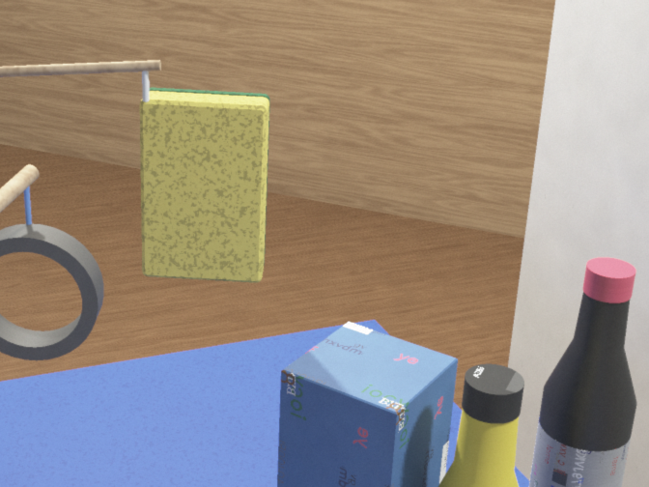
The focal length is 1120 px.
Between the bottle at (x=590, y=389) and the sponge at (x=204, y=184), what's closest to the camera?
the sponge

Between pixel (x=544, y=484) and pixel (x=489, y=353), what's closest to the camera?
pixel (x=544, y=484)

Between pixel (x=522, y=483) and pixel (x=554, y=413), what's closest to the camera?
pixel (x=554, y=413)

Between pixel (x=251, y=256) and pixel (x=561, y=455), what's closest to the camera?
pixel (x=251, y=256)

Let me know the depth of pixel (x=587, y=327).
27.7 inches

